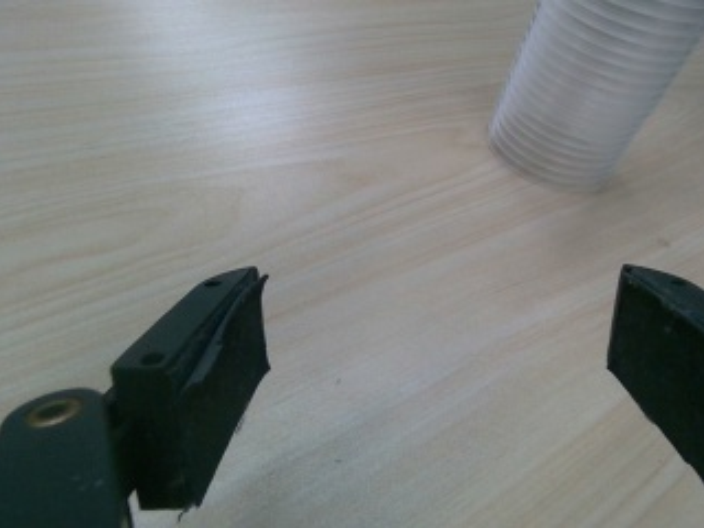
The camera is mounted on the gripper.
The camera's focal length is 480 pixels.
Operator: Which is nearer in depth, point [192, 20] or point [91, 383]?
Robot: Point [91, 383]
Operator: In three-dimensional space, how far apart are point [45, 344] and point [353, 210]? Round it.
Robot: 12 centimetres
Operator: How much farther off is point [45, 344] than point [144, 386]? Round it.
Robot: 8 centimetres
